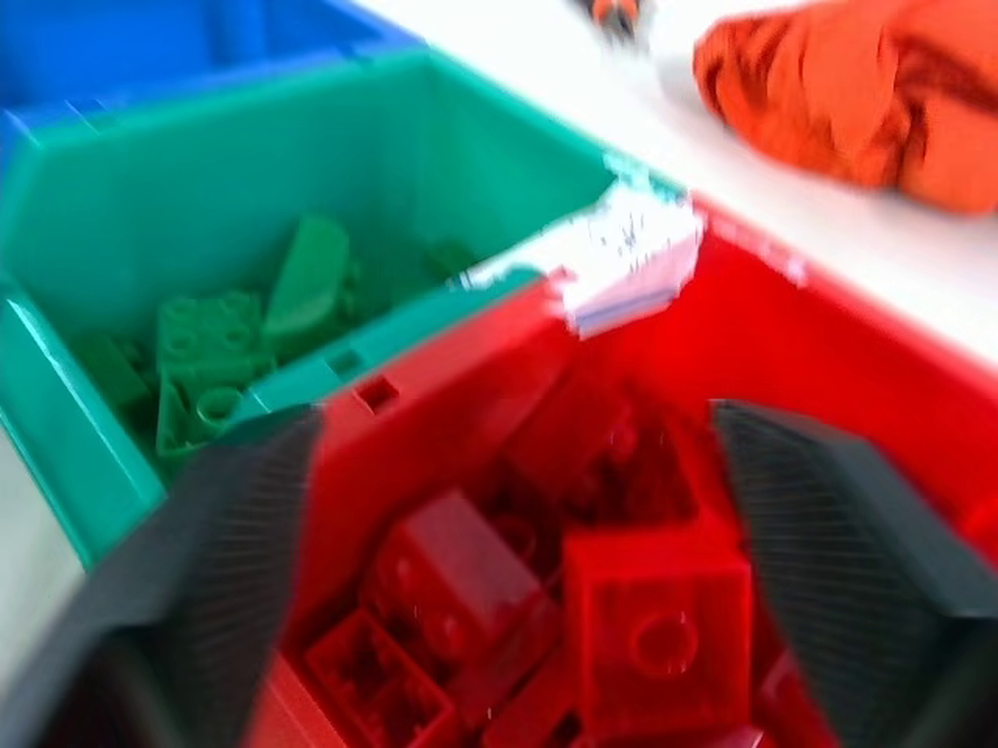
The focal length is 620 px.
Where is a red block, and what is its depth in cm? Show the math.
Location: (660, 596)
Opposite edges: (570, 636), (751, 623)
Apparent span = sqrt((751 - 570)^2 + (636 - 623)^2) = 181 px
Real span: about 3.6 cm
Distance from the camera = focal length * real span / apparent span = 620 * 3.6 / 181 = 12.3 cm
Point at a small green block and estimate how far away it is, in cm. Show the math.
Location: (314, 299)
Opposite edges: (278, 279), (355, 309)
Apparent span = sqrt((355 - 278)^2 + (309 - 279)^2) = 83 px
Real span: about 2.6 cm
Distance from the camera = focal length * real span / apparent span = 620 * 2.6 / 83 = 19.4 cm
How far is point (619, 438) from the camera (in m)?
0.172
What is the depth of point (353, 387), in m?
0.123
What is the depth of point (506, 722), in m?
0.123
